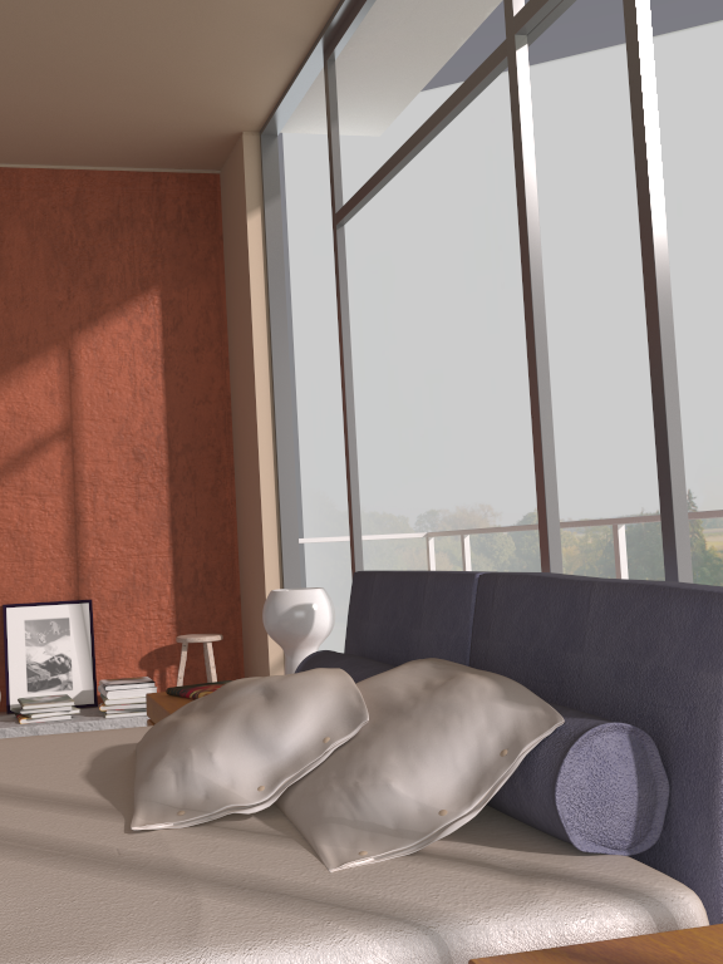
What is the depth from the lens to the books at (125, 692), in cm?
551.0
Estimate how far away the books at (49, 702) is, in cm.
544.3
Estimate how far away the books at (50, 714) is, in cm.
544.9
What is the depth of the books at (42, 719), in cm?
543.6
